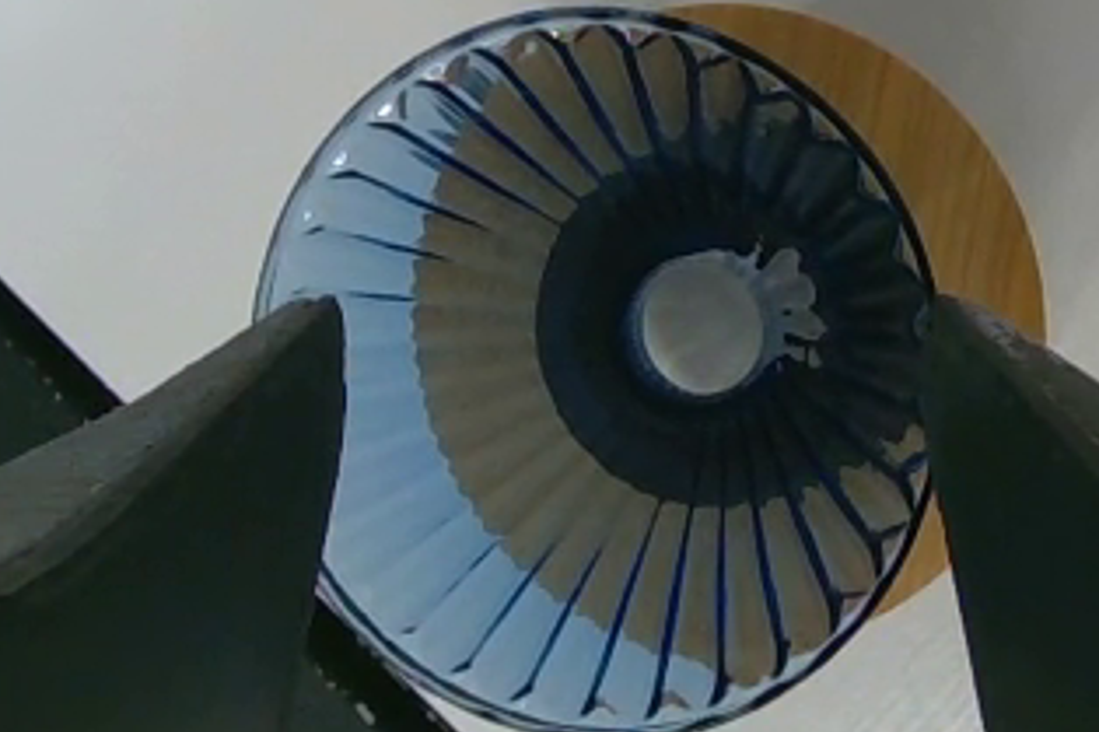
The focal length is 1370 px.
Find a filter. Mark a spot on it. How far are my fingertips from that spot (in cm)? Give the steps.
Where the fingertips would meet: pixel (627, 330), depth: about 14.9 cm
Filter: pixel (628, 278), depth: about 24.8 cm
Forward = object depth - fingertip depth = 24.8 - 14.9 = 9.9 cm
Right of the fingertips: about -0.1 cm
Down from the fingertips: about 0.2 cm
Straight-line distance = sqrt(forward^2 + right^2 + down^2) = sqrt(9.9^2 + (-0.1)^2 + 0.2^2) = 9.9 cm
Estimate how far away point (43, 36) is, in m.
0.42
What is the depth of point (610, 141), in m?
0.21
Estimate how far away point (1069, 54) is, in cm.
33.9
